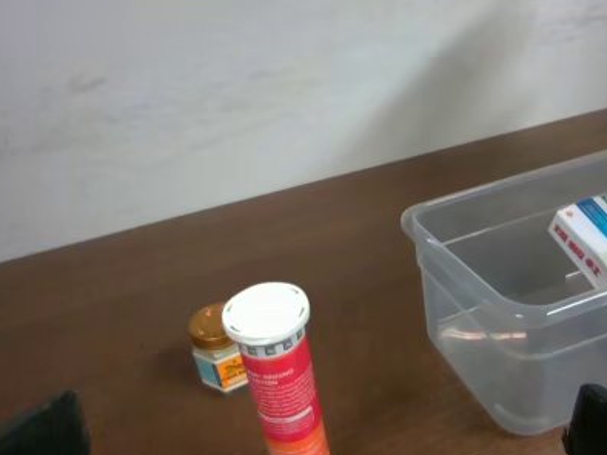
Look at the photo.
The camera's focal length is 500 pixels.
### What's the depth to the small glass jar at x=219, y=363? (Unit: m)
Around 0.335 meters.

